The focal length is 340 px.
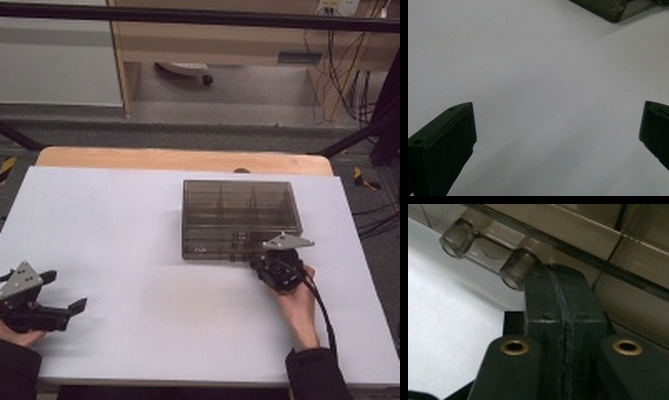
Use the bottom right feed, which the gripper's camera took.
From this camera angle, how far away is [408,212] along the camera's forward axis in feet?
0.459

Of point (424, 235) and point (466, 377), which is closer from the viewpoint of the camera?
point (466, 377)

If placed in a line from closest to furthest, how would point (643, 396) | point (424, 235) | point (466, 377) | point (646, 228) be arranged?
point (643, 396) → point (646, 228) → point (466, 377) → point (424, 235)

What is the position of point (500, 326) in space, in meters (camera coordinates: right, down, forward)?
(-0.014, 0.008, 0.120)

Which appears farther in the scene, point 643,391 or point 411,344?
point 411,344

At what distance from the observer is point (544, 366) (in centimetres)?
7.7

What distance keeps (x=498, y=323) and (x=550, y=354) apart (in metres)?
0.048

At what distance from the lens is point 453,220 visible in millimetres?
108

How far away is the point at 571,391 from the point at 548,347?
12 millimetres

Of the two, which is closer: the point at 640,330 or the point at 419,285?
the point at 640,330

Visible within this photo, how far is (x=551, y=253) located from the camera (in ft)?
0.313

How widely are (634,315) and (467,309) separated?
6.0 centimetres

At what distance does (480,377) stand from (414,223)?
103 mm

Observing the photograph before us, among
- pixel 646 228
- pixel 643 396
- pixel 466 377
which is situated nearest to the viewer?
pixel 643 396

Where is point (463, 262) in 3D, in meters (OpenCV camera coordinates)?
(-0.030, -0.016, 0.133)

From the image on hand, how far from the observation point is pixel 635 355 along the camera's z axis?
0.223 feet

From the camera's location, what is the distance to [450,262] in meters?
0.133

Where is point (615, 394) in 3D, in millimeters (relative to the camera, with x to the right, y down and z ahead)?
(14, 17, 64)

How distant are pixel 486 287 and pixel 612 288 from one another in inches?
2.11

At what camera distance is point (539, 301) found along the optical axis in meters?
0.082

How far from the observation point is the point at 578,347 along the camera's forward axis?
0.249ft

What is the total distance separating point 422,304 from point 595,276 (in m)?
0.068

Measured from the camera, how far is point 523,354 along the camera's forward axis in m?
0.068
